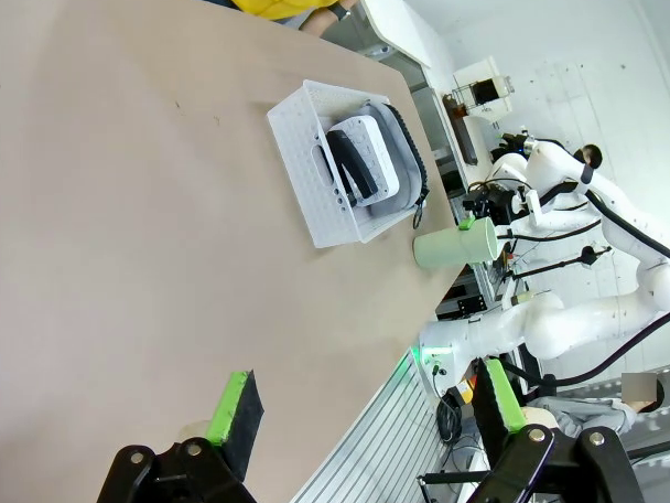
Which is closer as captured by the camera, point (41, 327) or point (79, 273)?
point (41, 327)

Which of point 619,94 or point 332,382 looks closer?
point 332,382

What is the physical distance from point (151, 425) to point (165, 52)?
372mm

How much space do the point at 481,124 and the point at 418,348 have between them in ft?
6.353

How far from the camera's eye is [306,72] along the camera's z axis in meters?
0.625

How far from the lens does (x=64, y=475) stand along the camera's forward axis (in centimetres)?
20.4

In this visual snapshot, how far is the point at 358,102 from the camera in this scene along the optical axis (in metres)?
0.621

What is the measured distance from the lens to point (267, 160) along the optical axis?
1.587 ft

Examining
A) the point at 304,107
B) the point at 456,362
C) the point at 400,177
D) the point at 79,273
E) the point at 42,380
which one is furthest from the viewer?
the point at 456,362

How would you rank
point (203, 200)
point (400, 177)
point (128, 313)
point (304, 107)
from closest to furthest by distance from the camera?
point (128, 313)
point (203, 200)
point (304, 107)
point (400, 177)

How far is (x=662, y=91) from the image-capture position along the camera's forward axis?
84.39 inches

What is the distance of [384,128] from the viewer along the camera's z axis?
63.4 centimetres

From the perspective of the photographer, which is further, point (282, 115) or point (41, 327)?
point (282, 115)

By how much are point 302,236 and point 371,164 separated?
17.2cm

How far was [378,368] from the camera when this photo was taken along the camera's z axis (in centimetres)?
58.9

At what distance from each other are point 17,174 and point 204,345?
0.716 feet

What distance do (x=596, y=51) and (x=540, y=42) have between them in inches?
18.25

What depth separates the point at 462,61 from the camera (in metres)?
2.858

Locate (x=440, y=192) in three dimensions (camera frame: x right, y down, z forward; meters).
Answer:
(0.292, -0.164, 1.081)

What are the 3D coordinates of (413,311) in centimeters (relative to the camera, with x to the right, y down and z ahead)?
(14.8, 11.3, 73.9)

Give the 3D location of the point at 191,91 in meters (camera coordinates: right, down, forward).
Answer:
(-0.158, -0.177, 0.399)

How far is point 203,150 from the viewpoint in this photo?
39.8 centimetres

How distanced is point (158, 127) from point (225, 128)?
0.312 ft
